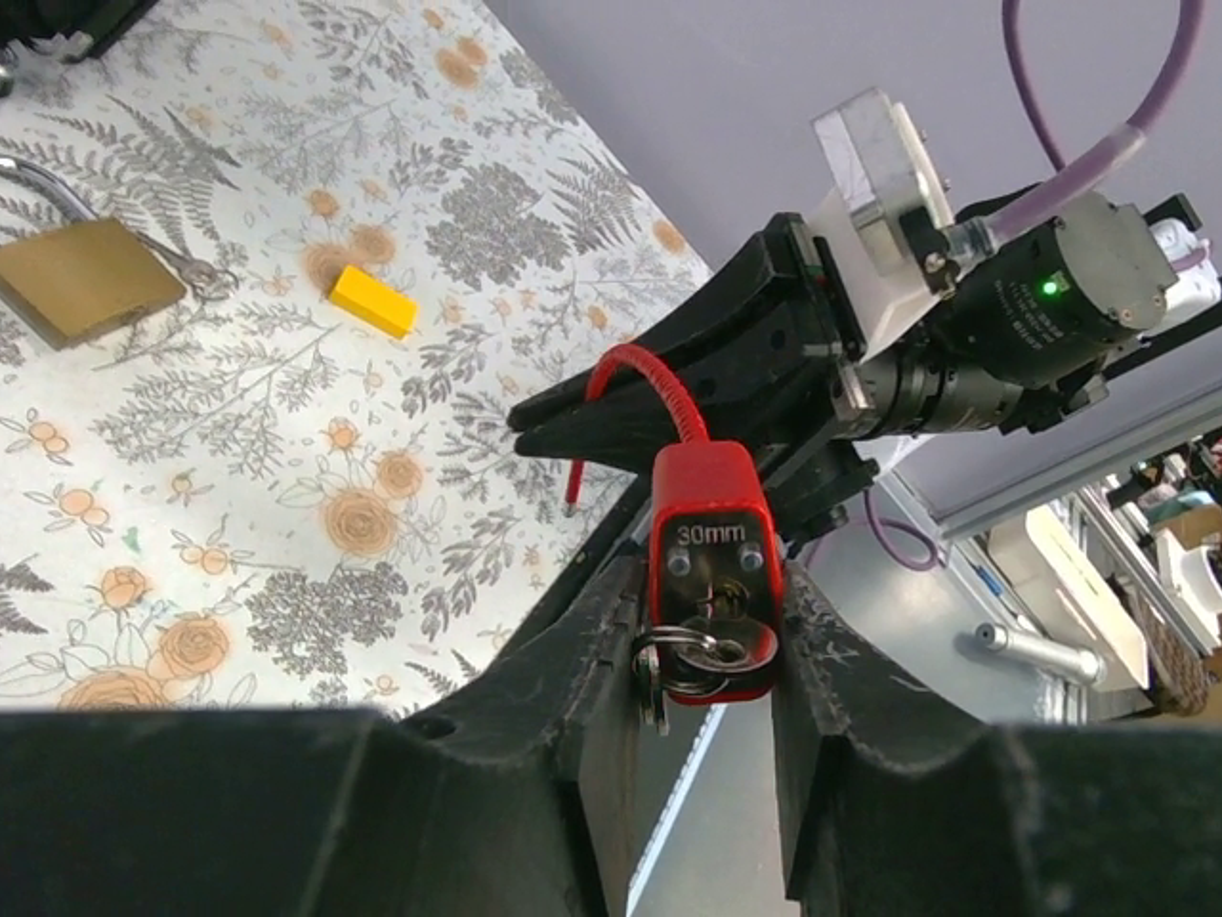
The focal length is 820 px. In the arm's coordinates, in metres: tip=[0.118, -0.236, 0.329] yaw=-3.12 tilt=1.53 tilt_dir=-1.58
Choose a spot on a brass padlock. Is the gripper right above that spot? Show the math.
Brass padlock: pixel (75, 272)
Spot straight below the gripper: (197, 856)
Error right in the picture ≈ -0.146 m
Error up in the picture ≈ 0.236 m
Picture right, in the arm's axes = (cos(yaw), sin(yaw)) = (cos(-3.12), sin(-3.12)) = (-1.000, -0.022)
Picture up, in the arm's axes = (-sin(yaw), cos(yaw)) = (0.022, -1.000)
Move = error right × picture right + error up × picture up = -0.146 × (-1.000, -0.022) + 0.236 × (0.022, -1.000) = (0.151, -0.233) m
Goal = tip + move = (0.118, -0.236) + (0.151, -0.233) = (0.269, -0.469) m
Length of the move = √(0.151² + (-0.233)²) = 0.278 m
Lined up (within 0.02 m)? 0.278 ≥ 0.02, so no
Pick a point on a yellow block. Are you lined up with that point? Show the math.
Yellow block: pixel (361, 295)
Spot straight below the gripper: (197, 856)
Error right in the picture ≈ -0.023 m, ignoring height (the point only appears right of the landing spot because of the viewpoint)
Error up in the picture ≈ 0.320 m
Picture right, in the arm's axes = (cos(yaw), sin(yaw)) = (cos(-3.12), sin(-3.12)) = (-1.000, -0.022)
Picture up, in the arm's axes = (-sin(yaw), cos(yaw)) = (0.022, -1.000)
Move = error right × picture right + error up × picture up = -0.023 × (-1.000, -0.022) + 0.320 × (0.022, -1.000) = (0.030, -0.319) m
Goal = tip + move = (0.118, -0.236) + (0.030, -0.319) = (0.148, -0.555) m
Length of the move = √(0.030² + (-0.319)²) = 0.320 m
Lined up (within 0.02 m)? 0.320 ≥ 0.02, so no
